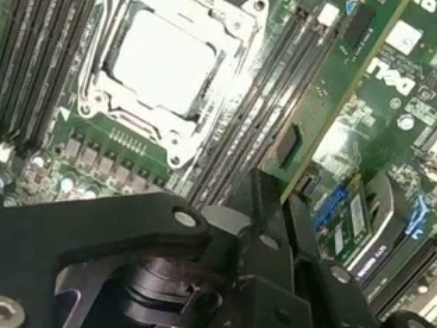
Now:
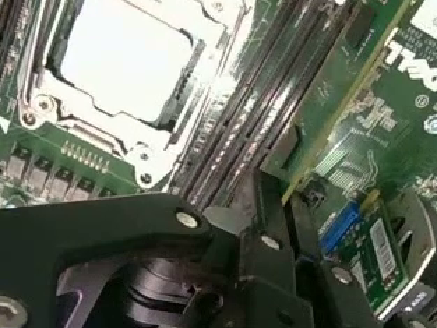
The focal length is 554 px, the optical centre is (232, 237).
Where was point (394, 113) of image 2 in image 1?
[373, 112]
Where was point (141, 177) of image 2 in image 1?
[171, 160]
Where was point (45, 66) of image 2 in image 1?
[101, 68]
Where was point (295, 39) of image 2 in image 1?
[294, 52]
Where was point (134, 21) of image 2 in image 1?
[172, 35]
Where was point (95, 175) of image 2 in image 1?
[135, 156]
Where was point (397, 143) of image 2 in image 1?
[376, 136]
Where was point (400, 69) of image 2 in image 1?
[377, 77]
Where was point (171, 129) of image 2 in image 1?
[196, 120]
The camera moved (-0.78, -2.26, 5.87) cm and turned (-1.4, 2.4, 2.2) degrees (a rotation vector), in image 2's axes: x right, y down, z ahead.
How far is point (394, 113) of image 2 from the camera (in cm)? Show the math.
Same point in image 1: (373, 112)
Lens distortion: small
Without the rotation = (373, 112) rotated by (1.4, -2.4, -2.2) degrees = (344, 94)
Shift in x = 344 - 394 = -50 px
Pixels from centre = 344 - 232 = 112 px
Depth = (focal length * move right - pixels from centre * move ahead) / shift = (554 * (-0.78) - 112 * 5.87) / (-50) = (-432.12 - 657.44) / (-50) = -1089.56 / (-50) = 21.8 cm
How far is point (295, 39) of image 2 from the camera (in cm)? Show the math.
Same point in image 1: (294, 52)
Lens distortion: small
Without the rotation = (294, 52) rotated by (1.4, -2.4, -2.2) degrees = (264, 36)
Shift in x = 264 - 295 = -31 px
Pixels from centre = 264 - 232 = 32 px
Depth = (focal length * move right - pixels from centre * move ahead) / shift = (554 * (-0.78) - 32 * 5.87) / (-31) = (-432.12 - 187.84) / (-31) = -619.96 / (-31) = 20.0 cm
